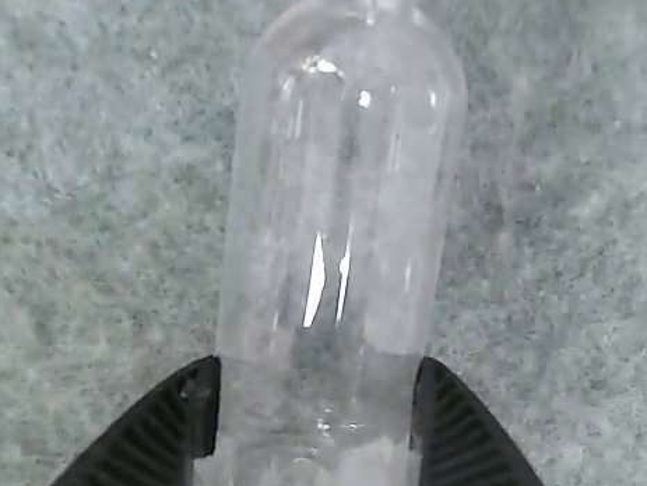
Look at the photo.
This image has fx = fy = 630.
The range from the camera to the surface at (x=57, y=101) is 13 cm.
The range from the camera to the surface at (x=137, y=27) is 13 cm.
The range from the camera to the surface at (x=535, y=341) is 15 cm.
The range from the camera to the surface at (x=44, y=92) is 13 cm.
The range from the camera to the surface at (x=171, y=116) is 13 cm.
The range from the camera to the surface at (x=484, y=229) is 15 cm.
